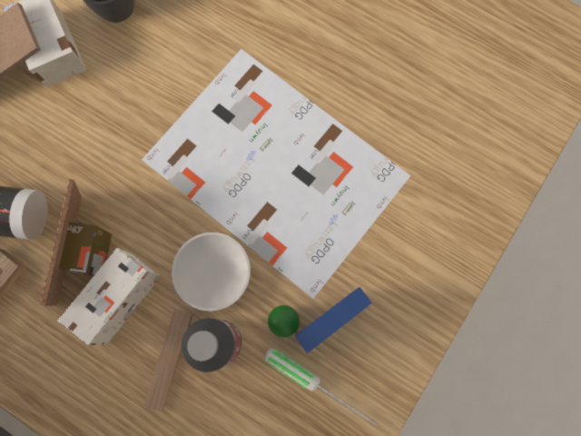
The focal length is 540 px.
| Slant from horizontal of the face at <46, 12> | 0° |
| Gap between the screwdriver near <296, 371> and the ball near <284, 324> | 0.016 metres |
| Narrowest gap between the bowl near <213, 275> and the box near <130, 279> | 0.019 metres |
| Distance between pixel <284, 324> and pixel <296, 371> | 0.061 metres |
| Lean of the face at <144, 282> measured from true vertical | 1° |
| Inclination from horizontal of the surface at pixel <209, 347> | 0° |
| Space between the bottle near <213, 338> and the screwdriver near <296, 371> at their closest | 0.031 metres |
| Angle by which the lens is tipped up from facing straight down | 12° |
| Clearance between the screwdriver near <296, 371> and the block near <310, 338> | 0.017 metres |
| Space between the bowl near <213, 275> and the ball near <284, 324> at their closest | 0.041 metres |
